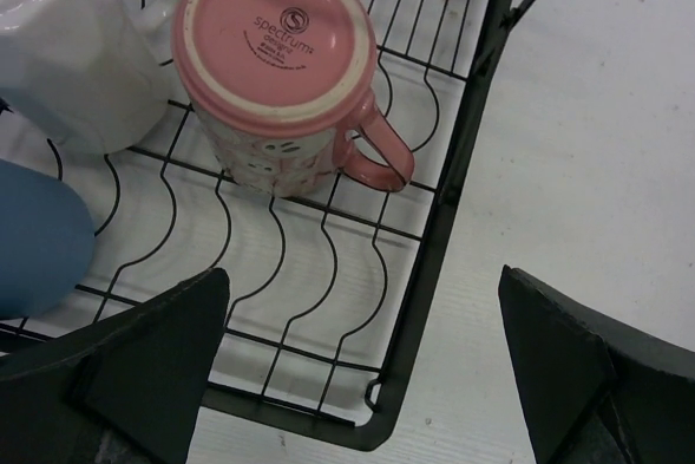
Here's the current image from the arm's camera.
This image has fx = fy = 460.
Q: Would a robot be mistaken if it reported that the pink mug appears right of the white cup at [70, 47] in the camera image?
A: No.
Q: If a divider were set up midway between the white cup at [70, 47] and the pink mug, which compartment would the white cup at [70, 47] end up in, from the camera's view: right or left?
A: Left.
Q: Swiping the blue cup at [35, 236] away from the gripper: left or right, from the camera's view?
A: Left.
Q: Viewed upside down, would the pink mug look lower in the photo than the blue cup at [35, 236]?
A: Yes.
